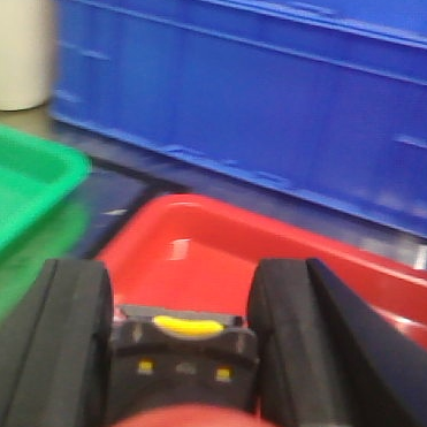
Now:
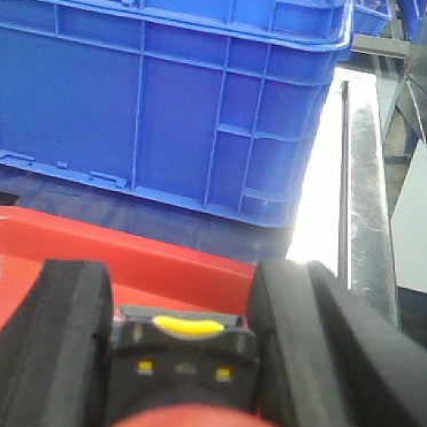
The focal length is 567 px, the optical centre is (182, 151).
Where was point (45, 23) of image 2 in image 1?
[242, 30]
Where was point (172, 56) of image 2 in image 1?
[363, 66]
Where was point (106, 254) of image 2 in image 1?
[291, 245]
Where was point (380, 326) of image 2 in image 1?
on the gripper
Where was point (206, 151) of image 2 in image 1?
[382, 160]
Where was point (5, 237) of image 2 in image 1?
[195, 220]
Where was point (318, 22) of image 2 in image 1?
out of view
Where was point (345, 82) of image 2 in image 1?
out of view
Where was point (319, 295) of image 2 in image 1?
on the gripper
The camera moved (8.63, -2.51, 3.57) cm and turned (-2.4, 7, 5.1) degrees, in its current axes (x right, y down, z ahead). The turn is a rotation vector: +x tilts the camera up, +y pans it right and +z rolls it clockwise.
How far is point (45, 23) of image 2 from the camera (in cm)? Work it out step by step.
Match in image 1: (242, 30)
Lens distortion: small
Corrected for the turn = (242, 30) rotated by (2.4, -7, -5.1) degrees = (161, 4)
Disparity in x = 161 - 45 = 116 px
Pixels from centre = 161 - 182 = -21 px
Depth = (focal length · move right - pixels from centre · move ahead) / disparity = (567 · 8.63 - (-21) · 3.57) / 116 = (4893.21 - (-74.97)) / 116 = 4968.18 / 116 = 42.8 cm
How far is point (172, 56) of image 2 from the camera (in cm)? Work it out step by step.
Match in image 1: (363, 66)
Lens distortion: small
Corrected for the turn = (363, 66) rotated by (2.4, -7, -5.1) degrees = (281, 32)
Disparity in x = 281 - 172 = 109 px
Pixels from centre = 281 - 182 = 99 px
Depth = (focal length · move right - pixels from centre · move ahead) / disparity = (567 · 8.63 - 99 · 3.57) / 109 = (4893.21 - 353.43) / 109 = 4539.78 / 109 = 41.6 cm
